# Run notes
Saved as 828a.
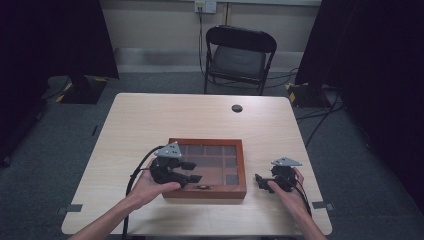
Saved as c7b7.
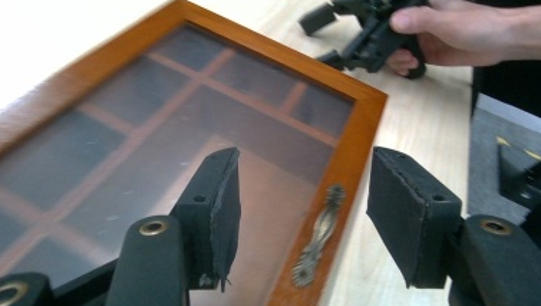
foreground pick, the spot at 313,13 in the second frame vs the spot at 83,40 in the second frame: The spot at 83,40 in the second frame
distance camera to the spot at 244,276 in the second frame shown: 0.198 metres
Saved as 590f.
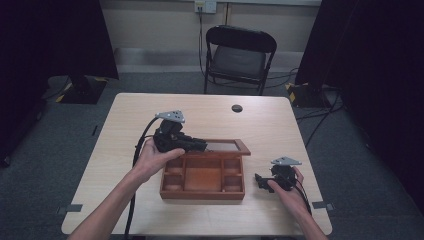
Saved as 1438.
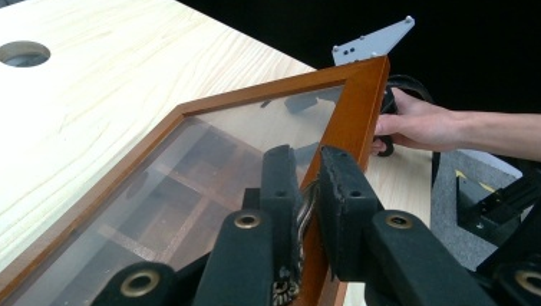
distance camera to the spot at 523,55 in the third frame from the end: 0.302 metres
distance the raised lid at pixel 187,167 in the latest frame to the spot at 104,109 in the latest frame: 0.158 metres
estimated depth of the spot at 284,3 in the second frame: 0.422 metres
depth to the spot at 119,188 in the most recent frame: 0.260 metres
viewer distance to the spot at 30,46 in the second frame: 0.284 metres
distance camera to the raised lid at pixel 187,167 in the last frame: 0.262 metres
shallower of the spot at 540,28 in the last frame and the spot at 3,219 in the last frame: The spot at 3,219 in the last frame
